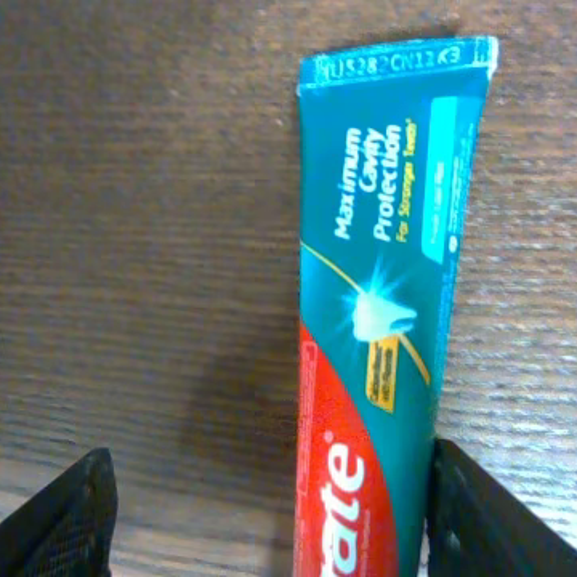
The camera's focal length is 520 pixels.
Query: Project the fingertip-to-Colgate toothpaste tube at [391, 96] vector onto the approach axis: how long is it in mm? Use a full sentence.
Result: Counting only the direction the gripper points, the Colgate toothpaste tube at [391, 96] is ahead of the jaw tips by 22 mm.
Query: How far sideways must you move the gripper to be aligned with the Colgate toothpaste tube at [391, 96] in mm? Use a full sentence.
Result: Measured sideways from the fingers, the position of the Colgate toothpaste tube at [391, 96] is 24 mm right.
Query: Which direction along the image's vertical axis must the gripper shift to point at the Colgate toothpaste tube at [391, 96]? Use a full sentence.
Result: For pointing at the Colgate toothpaste tube at [391, 96], the required shift in the wrist image is up.
